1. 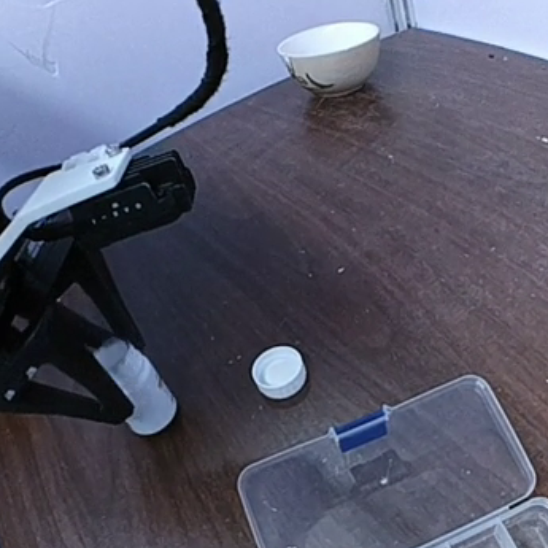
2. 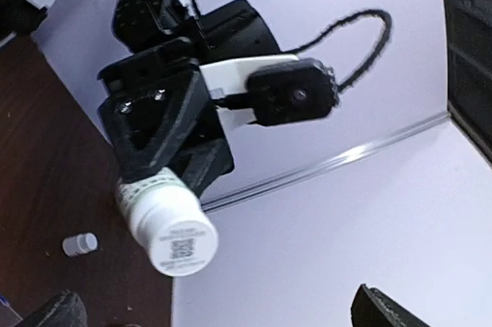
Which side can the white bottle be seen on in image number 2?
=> Left.
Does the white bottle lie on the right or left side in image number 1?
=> Left.
